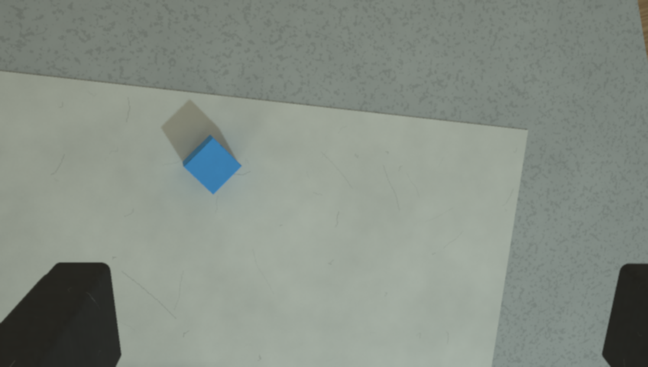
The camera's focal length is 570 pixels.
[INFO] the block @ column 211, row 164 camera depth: 345 millimeters
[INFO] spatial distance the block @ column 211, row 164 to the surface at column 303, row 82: 85 millimeters
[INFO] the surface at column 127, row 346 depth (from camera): 373 millimeters
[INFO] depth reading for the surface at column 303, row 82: 378 millimeters
